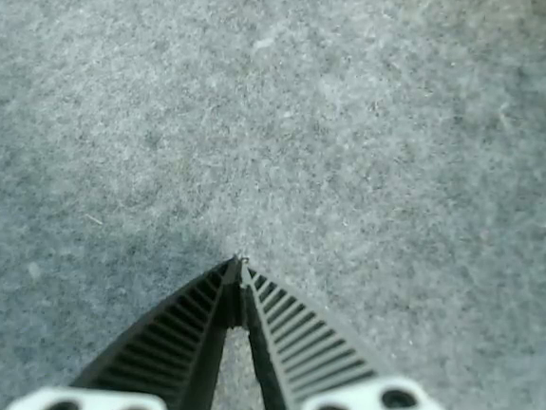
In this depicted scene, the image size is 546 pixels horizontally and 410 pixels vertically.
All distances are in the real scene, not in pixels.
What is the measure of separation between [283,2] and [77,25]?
0.233 feet

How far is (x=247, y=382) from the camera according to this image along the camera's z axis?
0.434ft

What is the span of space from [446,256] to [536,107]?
0.187 ft

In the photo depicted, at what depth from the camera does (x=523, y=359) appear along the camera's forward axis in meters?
0.13

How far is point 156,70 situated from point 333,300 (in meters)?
0.10

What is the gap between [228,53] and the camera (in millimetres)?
144

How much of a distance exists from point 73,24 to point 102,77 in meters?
0.02

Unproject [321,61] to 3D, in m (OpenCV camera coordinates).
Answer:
(0.016, -0.048, 0.143)

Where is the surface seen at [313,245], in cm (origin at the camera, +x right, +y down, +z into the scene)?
(1.3, 1.3, 13.7)

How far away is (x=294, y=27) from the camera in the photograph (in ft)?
0.47

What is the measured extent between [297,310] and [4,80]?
126 millimetres

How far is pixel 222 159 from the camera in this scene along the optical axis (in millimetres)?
140

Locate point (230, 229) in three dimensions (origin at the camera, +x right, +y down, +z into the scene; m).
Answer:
(-0.014, 0.008, 0.138)

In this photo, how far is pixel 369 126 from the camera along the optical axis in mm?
141

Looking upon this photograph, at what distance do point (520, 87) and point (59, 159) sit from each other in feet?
0.50

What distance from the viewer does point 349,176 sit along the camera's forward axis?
0.456 ft

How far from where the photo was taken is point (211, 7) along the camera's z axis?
0.479ft

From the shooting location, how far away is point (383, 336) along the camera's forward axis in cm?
13.3
